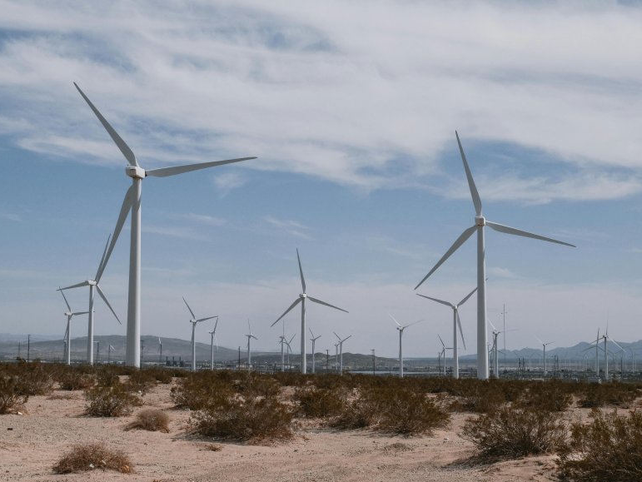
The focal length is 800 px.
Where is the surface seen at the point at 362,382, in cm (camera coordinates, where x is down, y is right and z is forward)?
(757, 223, 4300)

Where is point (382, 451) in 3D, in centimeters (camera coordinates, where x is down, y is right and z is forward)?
(538, 157, 2054)

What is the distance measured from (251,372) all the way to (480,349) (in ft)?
62.0

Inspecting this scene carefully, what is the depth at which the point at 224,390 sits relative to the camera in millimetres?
26147

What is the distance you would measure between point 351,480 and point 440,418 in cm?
878

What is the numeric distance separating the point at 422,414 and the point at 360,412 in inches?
85.6

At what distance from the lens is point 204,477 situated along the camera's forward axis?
633 inches

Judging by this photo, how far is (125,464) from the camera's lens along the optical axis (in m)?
16.4

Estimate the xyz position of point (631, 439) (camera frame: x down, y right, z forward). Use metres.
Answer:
(3.50, 5.48, 14.13)

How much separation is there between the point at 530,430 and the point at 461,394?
64.8 ft

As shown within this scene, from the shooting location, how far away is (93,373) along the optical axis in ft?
136

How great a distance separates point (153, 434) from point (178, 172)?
29836 mm

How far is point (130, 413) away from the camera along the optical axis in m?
26.4

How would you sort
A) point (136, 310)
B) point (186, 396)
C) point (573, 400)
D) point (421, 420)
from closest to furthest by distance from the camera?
point (421, 420) < point (186, 396) < point (573, 400) < point (136, 310)

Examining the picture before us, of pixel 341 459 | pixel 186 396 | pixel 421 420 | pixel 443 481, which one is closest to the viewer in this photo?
pixel 443 481

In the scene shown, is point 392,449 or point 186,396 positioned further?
point 186,396

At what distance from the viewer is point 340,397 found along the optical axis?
31173 mm

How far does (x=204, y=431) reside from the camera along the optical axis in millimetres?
22214

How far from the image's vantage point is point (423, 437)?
23342 mm

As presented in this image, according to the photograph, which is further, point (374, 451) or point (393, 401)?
point (393, 401)

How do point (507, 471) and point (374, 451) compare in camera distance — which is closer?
point (507, 471)

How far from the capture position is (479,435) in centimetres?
1827

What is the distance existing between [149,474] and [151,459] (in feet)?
7.67
